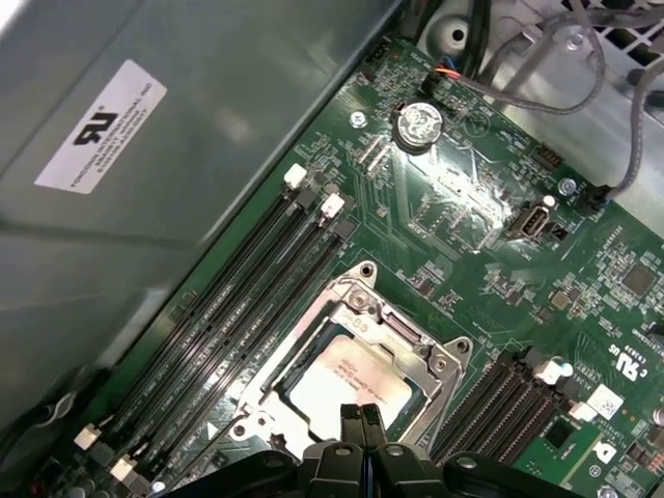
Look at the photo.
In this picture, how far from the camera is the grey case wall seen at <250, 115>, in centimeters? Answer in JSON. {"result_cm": 13.9}
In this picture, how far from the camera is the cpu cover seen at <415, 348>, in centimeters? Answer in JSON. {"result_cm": 18.3}
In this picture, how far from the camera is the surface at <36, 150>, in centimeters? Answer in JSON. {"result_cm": 7.2}
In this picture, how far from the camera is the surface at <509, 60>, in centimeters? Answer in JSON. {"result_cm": 20.5}
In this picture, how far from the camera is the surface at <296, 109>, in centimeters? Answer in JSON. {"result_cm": 17.3}
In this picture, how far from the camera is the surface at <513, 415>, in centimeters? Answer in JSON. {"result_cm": 18.2}
